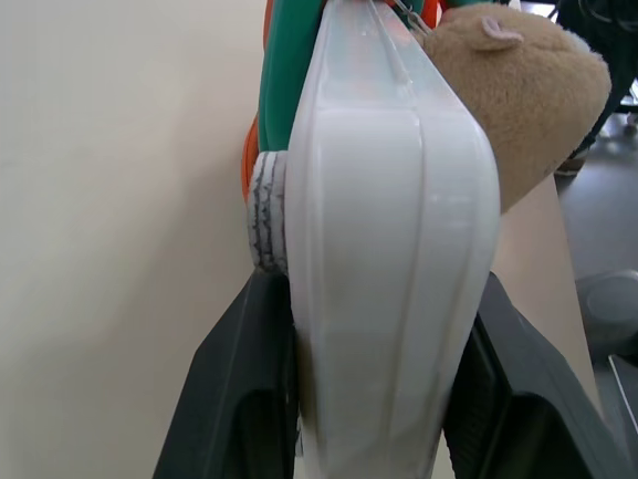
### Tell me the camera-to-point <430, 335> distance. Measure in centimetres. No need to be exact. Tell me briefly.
Around 6 centimetres.

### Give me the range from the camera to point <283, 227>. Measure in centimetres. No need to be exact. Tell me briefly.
7 centimetres.

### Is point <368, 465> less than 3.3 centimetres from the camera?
No

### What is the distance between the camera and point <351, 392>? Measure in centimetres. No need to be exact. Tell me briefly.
It's roughly 6 centimetres from the lens.

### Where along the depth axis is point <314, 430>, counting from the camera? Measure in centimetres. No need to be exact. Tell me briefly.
Roughly 7 centimetres from the viewpoint.

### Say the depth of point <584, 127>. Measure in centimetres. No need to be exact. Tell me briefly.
14 centimetres from the camera.

